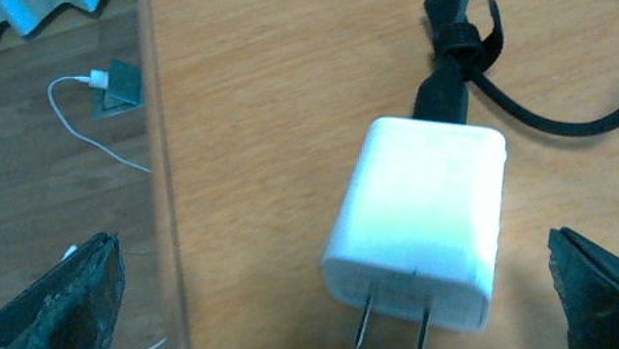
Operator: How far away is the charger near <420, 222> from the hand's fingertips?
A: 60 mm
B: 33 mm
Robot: B
